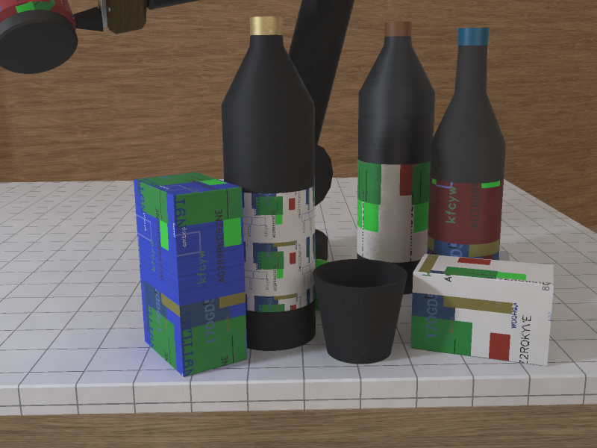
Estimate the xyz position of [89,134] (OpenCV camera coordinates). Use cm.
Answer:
(-94.5, -40.3, 313.2)

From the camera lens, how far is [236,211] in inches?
24.14

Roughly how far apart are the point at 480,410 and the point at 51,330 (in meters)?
1.938

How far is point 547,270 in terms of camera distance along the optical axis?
650mm

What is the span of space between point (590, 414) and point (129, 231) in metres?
1.856

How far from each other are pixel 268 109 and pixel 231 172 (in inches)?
2.79

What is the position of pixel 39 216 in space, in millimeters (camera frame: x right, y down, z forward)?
(-461, -14, 1233)

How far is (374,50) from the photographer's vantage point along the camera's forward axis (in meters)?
3.708

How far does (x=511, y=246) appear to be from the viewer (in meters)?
1.015

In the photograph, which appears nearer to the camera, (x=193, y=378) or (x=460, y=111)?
(x=193, y=378)

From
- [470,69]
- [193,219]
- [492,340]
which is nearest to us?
[193,219]

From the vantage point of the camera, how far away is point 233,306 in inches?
24.85

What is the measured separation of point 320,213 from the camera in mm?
1226

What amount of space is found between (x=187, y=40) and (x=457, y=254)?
2765 millimetres

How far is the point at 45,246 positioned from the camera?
3.407 ft

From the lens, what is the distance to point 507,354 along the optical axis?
0.640 metres

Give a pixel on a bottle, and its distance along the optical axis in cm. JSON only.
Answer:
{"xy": [395, 154], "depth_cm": 77.9}

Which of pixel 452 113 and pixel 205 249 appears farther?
pixel 452 113
